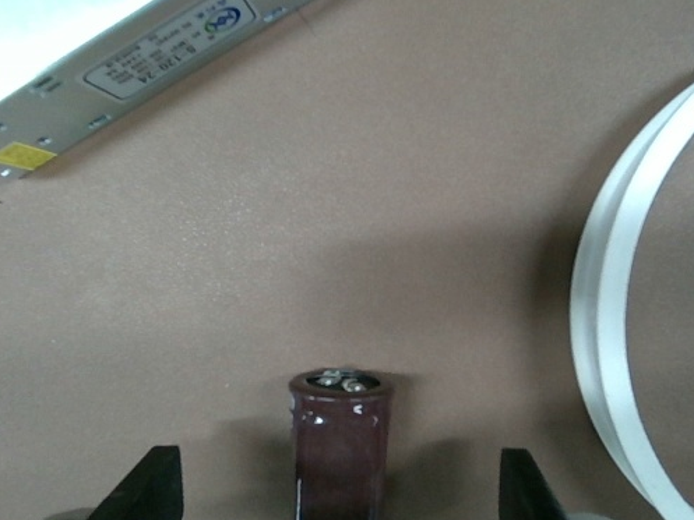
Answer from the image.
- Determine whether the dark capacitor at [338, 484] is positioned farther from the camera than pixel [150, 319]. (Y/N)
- N
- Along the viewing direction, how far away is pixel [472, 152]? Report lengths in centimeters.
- 16.2 centimeters
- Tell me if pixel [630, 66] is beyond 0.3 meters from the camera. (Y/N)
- N
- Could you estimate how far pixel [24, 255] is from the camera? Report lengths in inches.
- 7.1 inches
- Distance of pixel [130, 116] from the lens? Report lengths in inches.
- 6.8 inches
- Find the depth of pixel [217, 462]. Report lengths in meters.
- 0.173 meters
